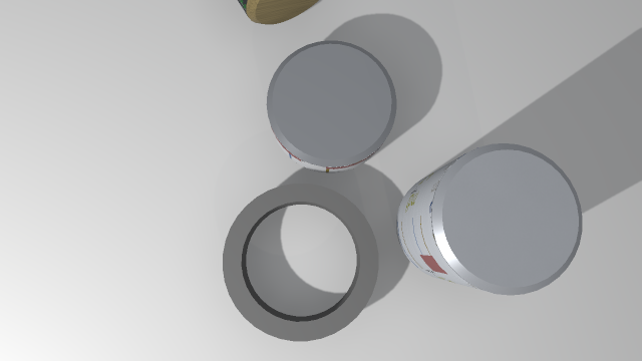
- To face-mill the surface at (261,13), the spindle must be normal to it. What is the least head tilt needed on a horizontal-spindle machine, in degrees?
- 0°
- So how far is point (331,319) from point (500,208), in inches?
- 5 in
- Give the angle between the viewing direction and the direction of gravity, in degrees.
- 7°
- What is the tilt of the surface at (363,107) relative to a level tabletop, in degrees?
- 0°
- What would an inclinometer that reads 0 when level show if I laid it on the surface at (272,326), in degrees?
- 0°
